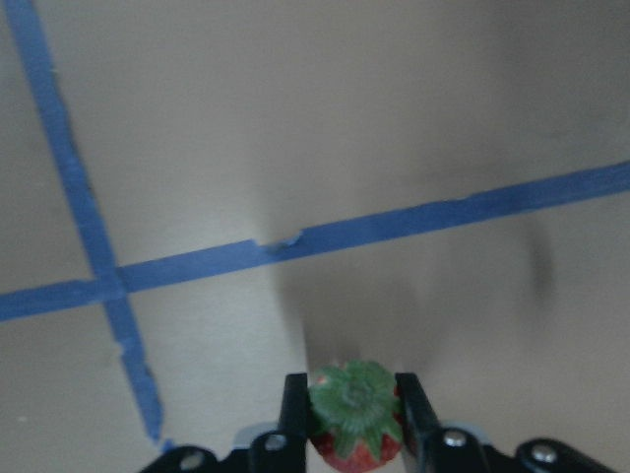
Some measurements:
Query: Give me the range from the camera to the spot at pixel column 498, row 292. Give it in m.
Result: 0.161
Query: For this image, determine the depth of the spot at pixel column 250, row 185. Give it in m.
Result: 0.154
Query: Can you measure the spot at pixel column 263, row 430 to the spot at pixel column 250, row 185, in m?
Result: 0.092
